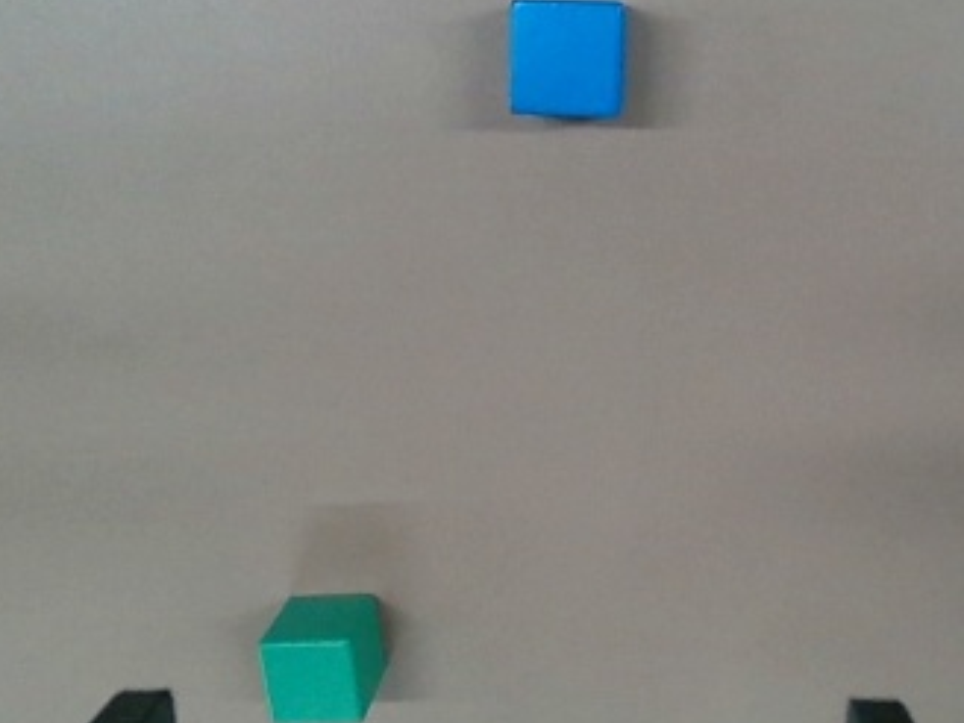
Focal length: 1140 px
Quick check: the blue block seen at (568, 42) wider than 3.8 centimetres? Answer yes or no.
yes
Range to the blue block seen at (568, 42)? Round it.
approx. 20 inches
